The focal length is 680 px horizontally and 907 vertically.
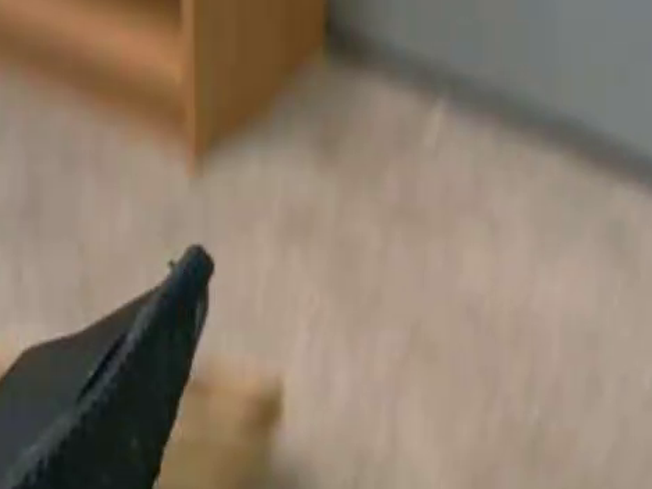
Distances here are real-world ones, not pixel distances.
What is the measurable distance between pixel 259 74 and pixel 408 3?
213 millimetres

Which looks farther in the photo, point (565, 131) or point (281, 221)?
point (565, 131)

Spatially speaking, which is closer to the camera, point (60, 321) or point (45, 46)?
point (60, 321)

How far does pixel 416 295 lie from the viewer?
601 millimetres

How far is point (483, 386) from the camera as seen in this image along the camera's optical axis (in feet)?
1.73

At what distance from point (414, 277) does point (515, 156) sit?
254 mm

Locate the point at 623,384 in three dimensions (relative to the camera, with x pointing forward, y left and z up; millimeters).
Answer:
(539, -252, -89)

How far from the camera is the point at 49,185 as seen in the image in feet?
2.24

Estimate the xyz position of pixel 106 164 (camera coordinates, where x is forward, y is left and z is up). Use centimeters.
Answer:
(71.3, 20.9, 5.7)

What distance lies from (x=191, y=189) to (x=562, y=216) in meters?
0.39

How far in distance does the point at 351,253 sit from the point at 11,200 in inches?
11.87

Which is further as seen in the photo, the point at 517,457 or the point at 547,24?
the point at 547,24

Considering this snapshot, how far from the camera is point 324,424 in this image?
0.49 meters

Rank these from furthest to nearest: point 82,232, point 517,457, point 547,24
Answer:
1. point 547,24
2. point 82,232
3. point 517,457

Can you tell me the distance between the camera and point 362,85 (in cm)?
88.5

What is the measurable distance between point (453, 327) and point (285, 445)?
0.17 m

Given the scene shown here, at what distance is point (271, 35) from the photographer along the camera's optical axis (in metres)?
0.81

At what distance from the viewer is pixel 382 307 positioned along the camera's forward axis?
586 mm

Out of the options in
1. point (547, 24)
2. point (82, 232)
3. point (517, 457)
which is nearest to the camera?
point (517, 457)

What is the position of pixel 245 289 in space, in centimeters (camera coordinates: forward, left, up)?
(59.1, 6.5, -2.9)

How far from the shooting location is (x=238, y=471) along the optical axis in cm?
41.8

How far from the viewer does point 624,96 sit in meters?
0.78

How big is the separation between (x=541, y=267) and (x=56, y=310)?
427mm
